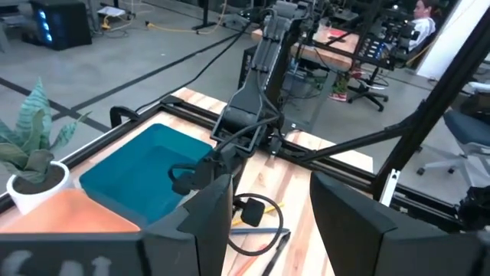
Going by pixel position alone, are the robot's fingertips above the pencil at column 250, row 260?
Yes.
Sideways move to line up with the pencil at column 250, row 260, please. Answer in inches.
0.2 in left to line up with the pencil at column 250, row 260.
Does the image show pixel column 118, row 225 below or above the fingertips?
Pixel column 118, row 225 appears below the fingertips in the image.
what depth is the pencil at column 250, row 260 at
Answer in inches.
About 19.6 in.
